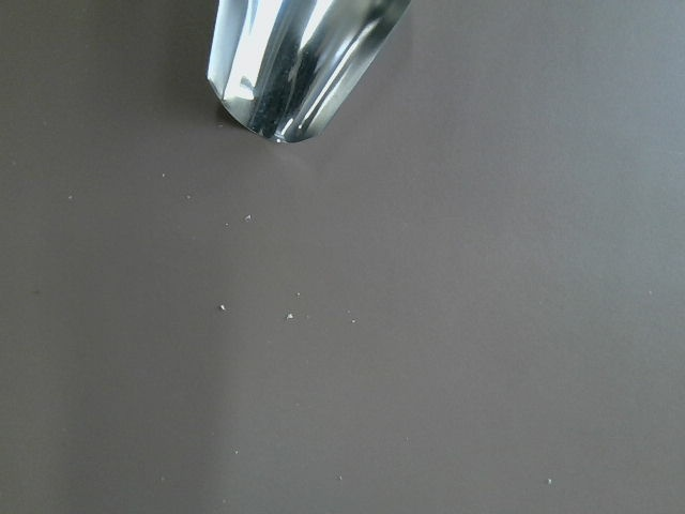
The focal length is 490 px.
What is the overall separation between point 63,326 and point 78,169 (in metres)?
0.091

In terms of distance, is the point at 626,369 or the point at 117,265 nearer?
the point at 117,265

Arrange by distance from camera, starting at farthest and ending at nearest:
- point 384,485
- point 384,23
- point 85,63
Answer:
point 384,485 > point 85,63 > point 384,23

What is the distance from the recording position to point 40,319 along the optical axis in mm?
287

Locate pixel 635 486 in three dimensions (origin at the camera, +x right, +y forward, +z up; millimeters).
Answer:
(187, 316, -148)

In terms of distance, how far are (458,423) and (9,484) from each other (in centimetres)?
27.1

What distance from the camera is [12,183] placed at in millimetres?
282

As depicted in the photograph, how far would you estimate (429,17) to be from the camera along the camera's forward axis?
29.1 centimetres

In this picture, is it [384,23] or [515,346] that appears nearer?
[384,23]

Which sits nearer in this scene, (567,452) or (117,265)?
(117,265)

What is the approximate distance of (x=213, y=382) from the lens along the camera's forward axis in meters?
0.295

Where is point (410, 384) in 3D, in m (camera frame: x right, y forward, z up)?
(0.041, 0.303, -0.079)

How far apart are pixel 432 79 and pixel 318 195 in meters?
0.096

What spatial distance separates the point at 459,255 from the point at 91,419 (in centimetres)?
24.0

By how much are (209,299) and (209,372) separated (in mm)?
44

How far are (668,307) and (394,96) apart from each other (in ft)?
0.709

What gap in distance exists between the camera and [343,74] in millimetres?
264

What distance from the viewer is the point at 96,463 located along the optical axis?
293 mm

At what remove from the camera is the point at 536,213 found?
0.990 ft

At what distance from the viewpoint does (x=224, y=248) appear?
29.1 cm

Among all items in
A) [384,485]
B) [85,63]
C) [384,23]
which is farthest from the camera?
[384,485]

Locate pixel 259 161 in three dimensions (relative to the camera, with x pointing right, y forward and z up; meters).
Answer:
(-0.049, 0.290, 0.055)

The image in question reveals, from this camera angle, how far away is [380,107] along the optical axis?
11.51 inches
